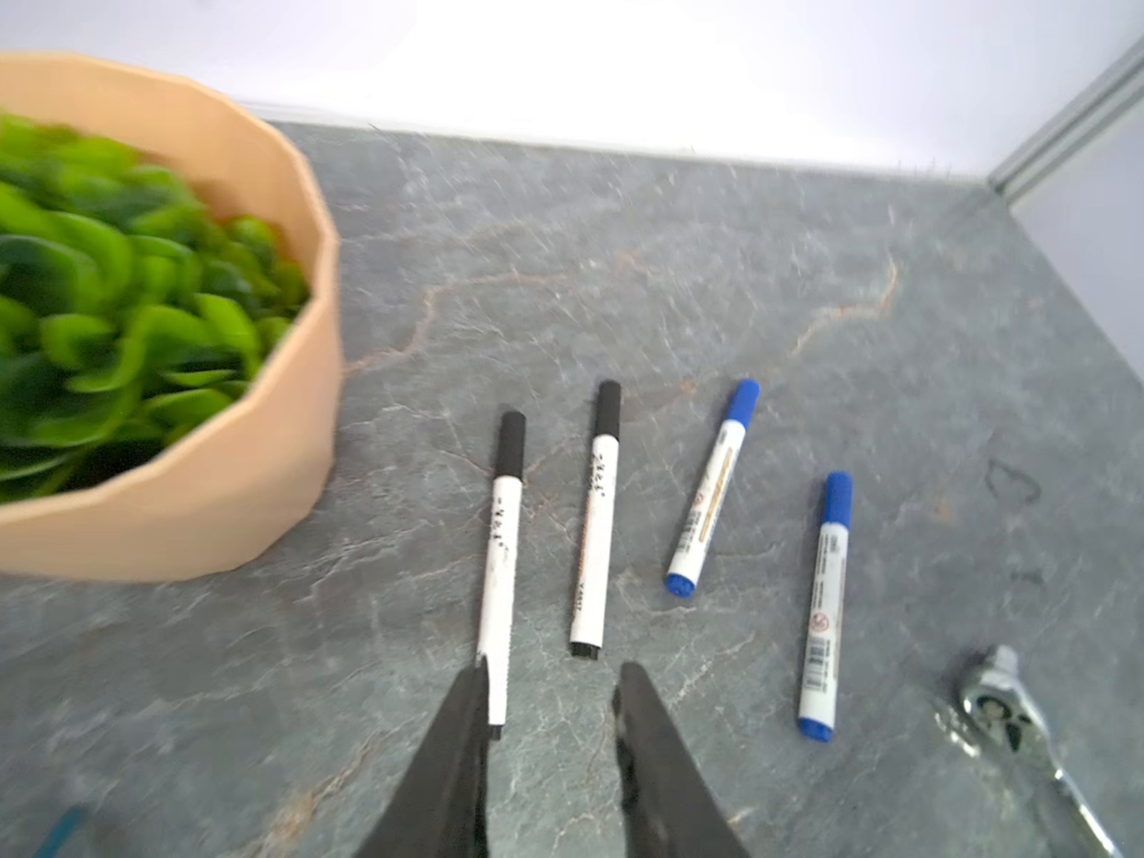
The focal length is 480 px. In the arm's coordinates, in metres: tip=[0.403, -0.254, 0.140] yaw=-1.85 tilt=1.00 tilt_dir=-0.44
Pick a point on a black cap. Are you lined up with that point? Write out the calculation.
Black cap: pixel (515, 424)
Spot straight below the gripper: (464, 710)
Error right in the picture ~ 0.016 m
Error up in the picture ~ 0.121 m
Picture right, in the arm's axes = (cos(yaw), sin(yaw)) = (cos(-1.85), sin(-1.85)) = (-0.276, -0.961)
Picture up, in the arm's axes = (-sin(yaw), cos(yaw)) = (0.961, -0.276)
Move = error right * picture right + error up * picture up = 0.016 * (-0.276, -0.961) + 0.121 * (0.961, -0.276) = (0.112, -0.049) m
Goal = tip + move = (0.403, -0.254) + (0.112, -0.049) = (0.515, -0.303) m
Distance to move = sqrt(0.112**2 + (-0.049)**2) = 0.122 m
Lined up (within 0.02 m)? 0.122 >= 0.02, so no
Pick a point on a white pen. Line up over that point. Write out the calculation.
White pen: pixel (500, 564)
Spot straight below the gripper: (464, 710)
Error right in the picture ~ 0.011 m
Error up in the picture ~ 0.053 m
Picture right, in the arm's axes = (cos(yaw), sin(yaw)) = (cos(-1.85), sin(-1.85)) = (-0.276, -0.961)
Picture up, in the arm's axes = (-sin(yaw), cos(yaw)) = (0.961, -0.276)
Move = error right * picture right + error up * picture up = 0.011 * (-0.276, -0.961) + 0.053 * (0.961, -0.276) = (0.048, -0.025) m
Goal = tip + move = (0.403, -0.254) + (0.048, -0.025) = (0.451, -0.279) m
Distance to move = sqrt(0.048**2 + (-0.025)**2) = 0.054 m
Lined up before the move (within 0.02 m)? 0.054 >= 0.02, so no
